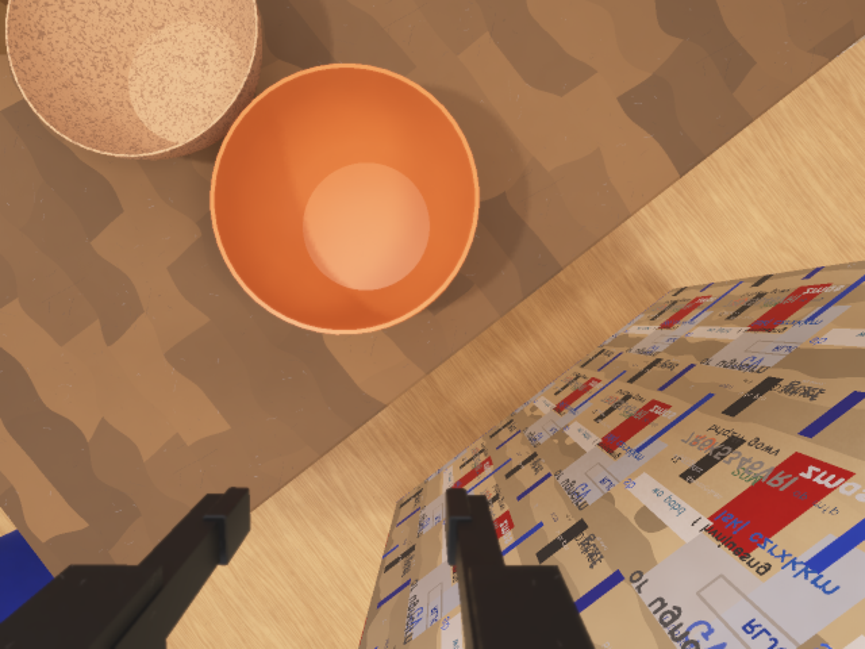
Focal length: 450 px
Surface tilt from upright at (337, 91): 7 degrees
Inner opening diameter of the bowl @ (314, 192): 14 cm
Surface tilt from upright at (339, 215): 90 degrees
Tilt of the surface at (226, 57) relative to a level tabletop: 0 degrees
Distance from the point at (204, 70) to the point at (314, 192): 11 cm
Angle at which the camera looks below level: 88 degrees
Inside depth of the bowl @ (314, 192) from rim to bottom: 7 cm
